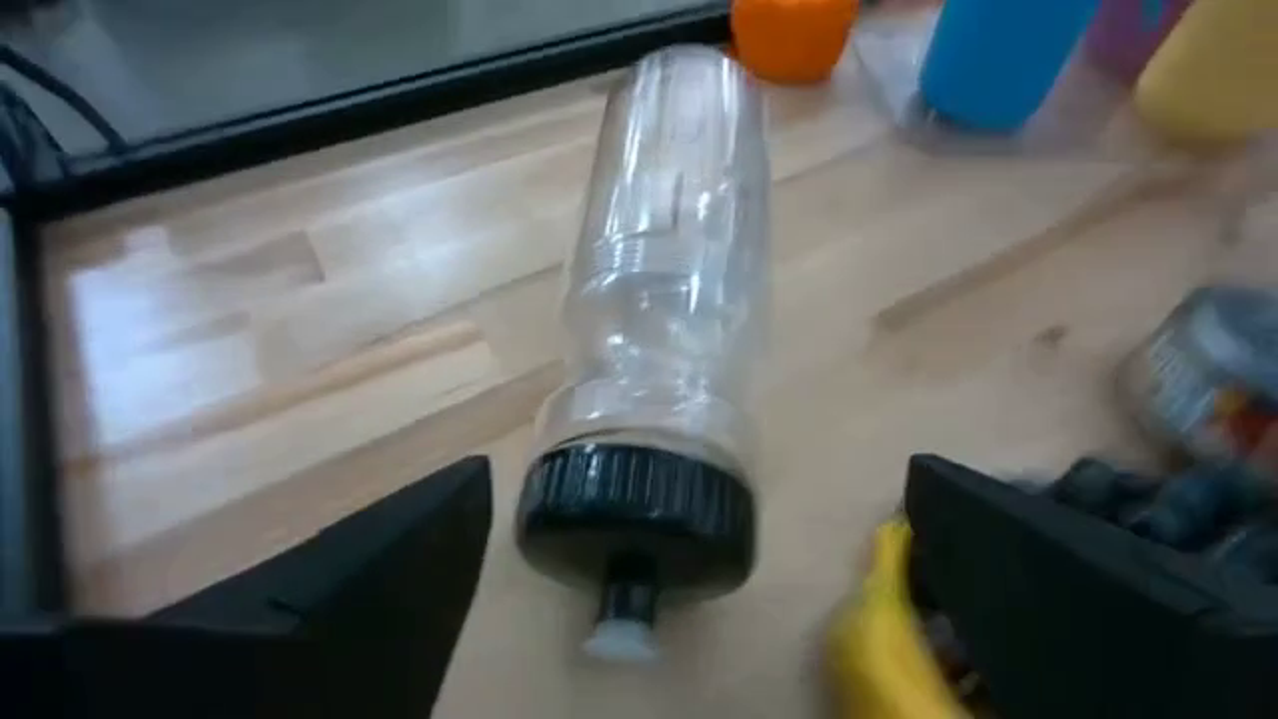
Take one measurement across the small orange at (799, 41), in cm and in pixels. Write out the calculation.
Actual size ≈ 6.6 cm
Edges: (733, 41), (845, 41)
Apparent size = 845 − 733 = 112 px
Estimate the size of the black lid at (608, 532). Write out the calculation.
Actual size ≈ 5.4 cm
Edges: (517, 527), (752, 541)
Apparent size = √((752 − 517)² + (541 − 527)²) = 235 px
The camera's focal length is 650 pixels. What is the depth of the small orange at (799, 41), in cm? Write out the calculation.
Distance = focal length × actual size / apparent size = 650 × 6.6 / 112 = 38.3 cm
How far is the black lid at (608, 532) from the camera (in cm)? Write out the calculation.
Distance = focal length × actual size / apparent size = 650 × 5.4 / 235 = 14.9 cm
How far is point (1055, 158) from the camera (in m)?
0.359
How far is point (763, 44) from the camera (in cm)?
37.8
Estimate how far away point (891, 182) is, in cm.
33.8
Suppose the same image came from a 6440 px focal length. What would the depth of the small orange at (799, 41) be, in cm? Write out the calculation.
Distance = focal length × actual size / apparent size = 6440 × 6.6 / 112 = 379.5 cm
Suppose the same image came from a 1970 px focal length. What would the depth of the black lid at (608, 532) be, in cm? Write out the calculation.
Distance = focal length × actual size / apparent size = 1970 × 5.4 / 235 = 45.3 cm
